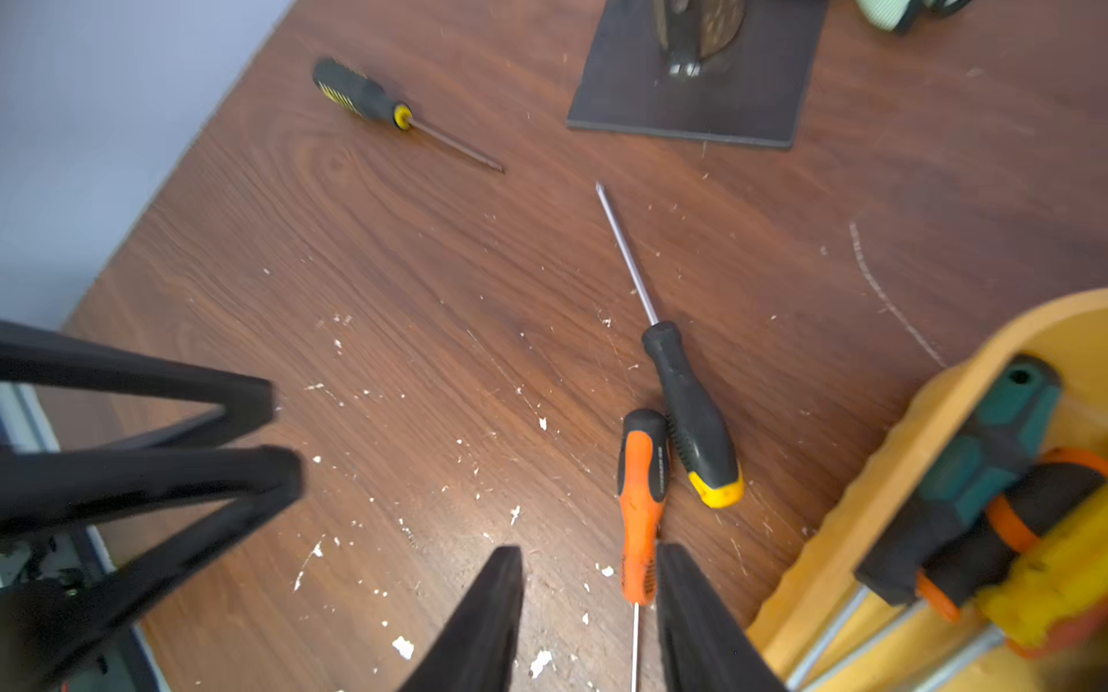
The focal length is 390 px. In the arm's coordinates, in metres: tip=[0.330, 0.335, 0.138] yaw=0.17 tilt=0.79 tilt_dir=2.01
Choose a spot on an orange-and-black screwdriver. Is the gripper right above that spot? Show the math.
Orange-and-black screwdriver: at (640, 509)
Going straight down, the gripper lands at: (625, 524)
Error right in the image ≈ 0.007 m
Error up in the image ≈ 0.007 m
Image right, in the arm's axes = (cos(yaw), sin(yaw)) = (cos(0.17), sin(0.17)) = (0.986, 0.169)
Image up, in the arm's axes = (-sin(yaw), cos(yaw)) = (-0.169, 0.986)
Move = error right · image right + error up · image up = 0.007 · (0.986, 0.169) + 0.007 · (-0.169, 0.986) = (0.006, 0.008) m
Target = tip + move = (0.330, 0.335) + (0.006, 0.008) = (0.336, 0.343) m
Distance to move = √(0.006² + 0.008²) = 0.010 m
Lined up (within 0.02 m)? 0.010 < 0.02, so yes
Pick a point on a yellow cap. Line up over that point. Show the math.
Yellow cap: at (724, 495)
Going straight down, the gripper lands at: (625, 524)
Error right in the image ≈ 0.045 m
Error up in the image ≈ 0.014 m
Image right, in the arm's axes = (cos(yaw), sin(yaw)) = (cos(0.17), sin(0.17)) = (0.986, 0.169)
Image up, in the arm's axes = (-sin(yaw), cos(yaw)) = (-0.169, 0.986)
Move = error right · image right + error up · image up = 0.045 · (0.986, 0.169) + 0.014 · (-0.169, 0.986) = (0.042, 0.021) m
Target = tip + move = (0.330, 0.335) + (0.042, 0.021) = (0.372, 0.356) m
Distance to move = √(0.042² + 0.021²) = 0.047 m
Already lined up (within 0.02 m)? 0.047 ≥ 0.02, so no
